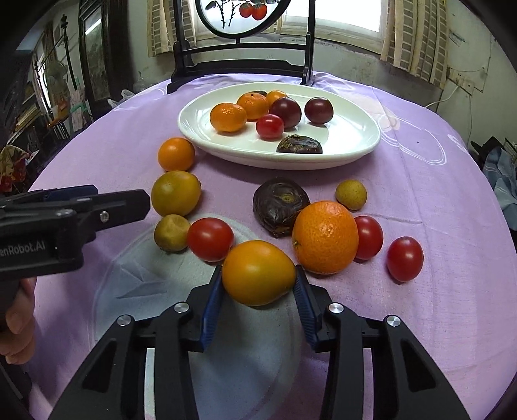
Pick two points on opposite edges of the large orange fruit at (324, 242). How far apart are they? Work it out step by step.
Real span ≈ 4.2 cm
Edges: (321, 201), (328, 274)
Span in pixels = √((328 − 321)² + (274 − 201)²) = 73 px
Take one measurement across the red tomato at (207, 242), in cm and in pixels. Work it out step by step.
Real span ≈ 2.8 cm
Edges: (199, 258), (220, 219)
Span in pixels = √((220 − 199)² + (258 − 219)²) = 44 px
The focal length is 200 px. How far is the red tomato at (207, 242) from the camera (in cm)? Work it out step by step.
Depth = focal length × real span ÷ span in pixels = 200 × 2.8 ÷ 44 = 12.7 cm
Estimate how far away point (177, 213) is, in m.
0.141
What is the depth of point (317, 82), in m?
0.387
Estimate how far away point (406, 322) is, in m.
0.097
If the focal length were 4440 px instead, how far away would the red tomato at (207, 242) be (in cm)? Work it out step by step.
Depth = focal length × real span ÷ span in pixels = 4440 × 2.8 ÷ 44 = 282.5 cm
